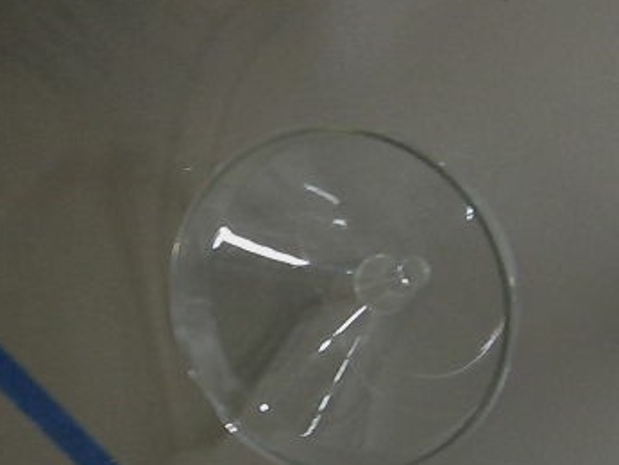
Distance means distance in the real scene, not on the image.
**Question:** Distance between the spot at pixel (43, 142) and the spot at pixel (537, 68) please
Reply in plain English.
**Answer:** Looks like 24.7 centimetres.

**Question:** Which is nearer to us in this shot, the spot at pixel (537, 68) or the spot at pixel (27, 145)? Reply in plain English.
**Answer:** The spot at pixel (27, 145) is the nearer one.

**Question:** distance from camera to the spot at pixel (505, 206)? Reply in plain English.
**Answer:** The depth is 38.7 centimetres.

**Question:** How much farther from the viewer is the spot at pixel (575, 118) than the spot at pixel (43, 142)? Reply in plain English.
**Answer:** It's 16.2 centimetres farther away.

